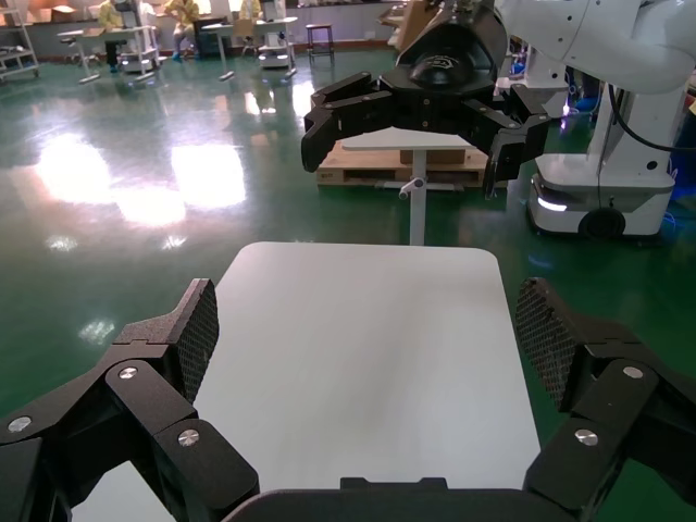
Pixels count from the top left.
Point (36,223) or point (245,116): which one is nearer the camera?
point (36,223)
How much distance separates the camera from point (7,234)? Give it in meters. Roughly is fine. Digits only.
2.6
how much farther is point (221,128) compared to point (8,259)
Give it in meters. Roughly is fine. Digits only.
1.7
